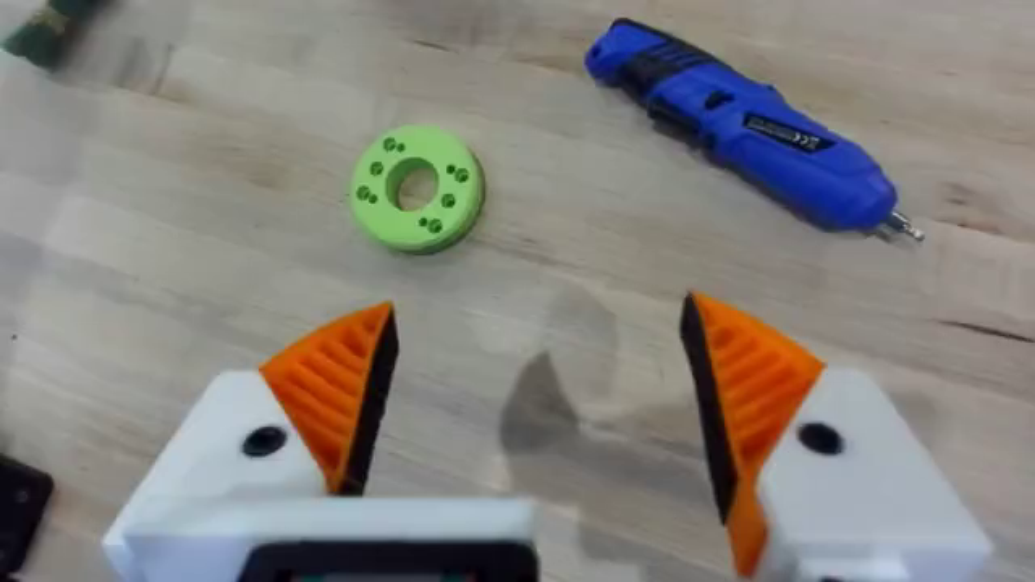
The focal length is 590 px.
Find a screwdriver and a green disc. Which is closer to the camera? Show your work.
Screwdriver: at (728, 112), depth ≈ 35.8 cm
Green disc: at (411, 147), depth ≈ 40.8 cm
Comparison: 35.8 < 40.8
Closer to the camera: screwdriver
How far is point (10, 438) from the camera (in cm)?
43.3
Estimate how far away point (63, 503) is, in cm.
41.8
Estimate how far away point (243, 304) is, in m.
0.42
